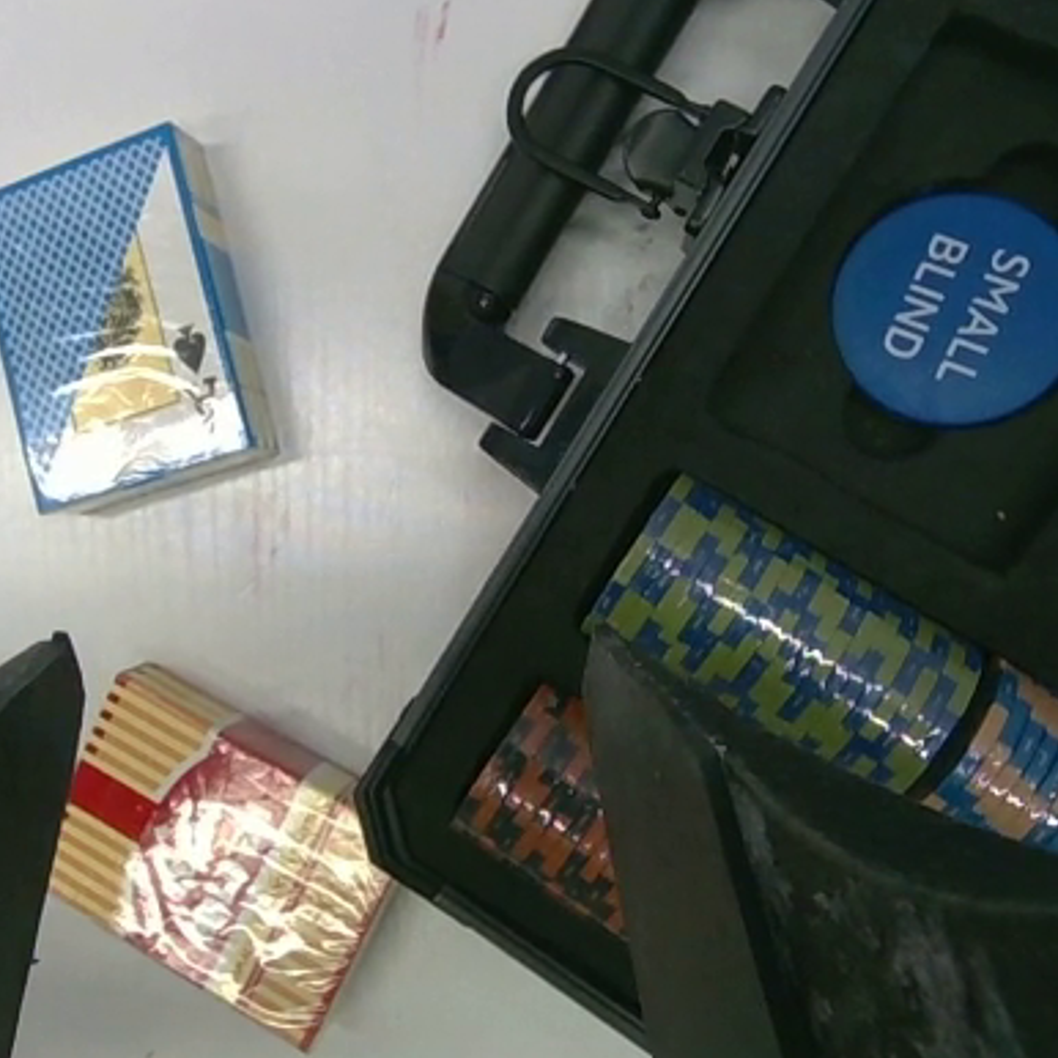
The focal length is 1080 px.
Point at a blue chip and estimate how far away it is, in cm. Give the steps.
Pixel: (960, 308)
Edge pixels: (963, 193), (963, 426)
Span in pixels = 426 - 193 = 233 px
True span ≈ 4.9 cm
Depth = focal length × true span / span in pixels = 1080 × 4.9 / 233 = 22.7 cm
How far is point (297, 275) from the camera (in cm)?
29.5
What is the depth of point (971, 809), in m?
0.20
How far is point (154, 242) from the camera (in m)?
0.28
